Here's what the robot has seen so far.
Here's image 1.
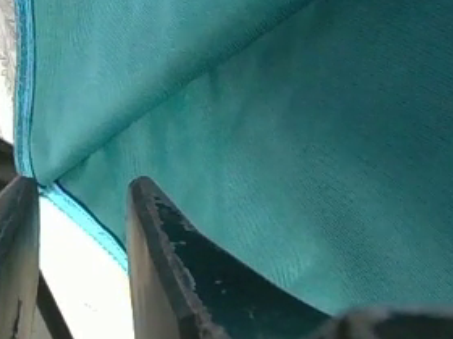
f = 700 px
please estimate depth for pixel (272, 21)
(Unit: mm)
138 mm

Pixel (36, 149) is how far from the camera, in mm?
231 mm

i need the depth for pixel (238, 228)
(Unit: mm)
173 mm

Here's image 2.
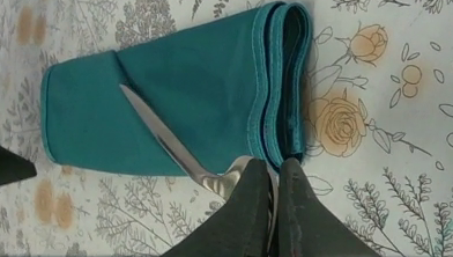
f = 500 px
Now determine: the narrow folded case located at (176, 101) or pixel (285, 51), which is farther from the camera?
the narrow folded case located at (176, 101)

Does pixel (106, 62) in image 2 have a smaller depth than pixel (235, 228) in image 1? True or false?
false

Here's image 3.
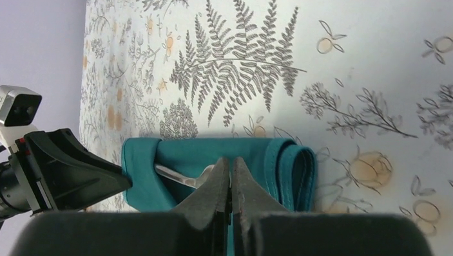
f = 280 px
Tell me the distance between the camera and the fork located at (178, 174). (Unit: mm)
246 mm

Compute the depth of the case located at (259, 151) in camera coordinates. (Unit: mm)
162 mm

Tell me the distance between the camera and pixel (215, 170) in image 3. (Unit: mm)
119 mm

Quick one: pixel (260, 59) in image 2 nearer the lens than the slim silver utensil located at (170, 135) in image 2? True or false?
true

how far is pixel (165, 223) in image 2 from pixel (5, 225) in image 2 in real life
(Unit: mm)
274 mm

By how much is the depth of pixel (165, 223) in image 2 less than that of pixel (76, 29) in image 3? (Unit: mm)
312 mm

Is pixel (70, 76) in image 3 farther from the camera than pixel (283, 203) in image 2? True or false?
true

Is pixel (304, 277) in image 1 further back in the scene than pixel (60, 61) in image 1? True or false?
false

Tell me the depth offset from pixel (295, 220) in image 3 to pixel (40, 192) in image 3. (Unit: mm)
264 mm

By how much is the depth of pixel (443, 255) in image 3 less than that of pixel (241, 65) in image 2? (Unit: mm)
151 mm

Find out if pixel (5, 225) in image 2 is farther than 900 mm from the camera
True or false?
false

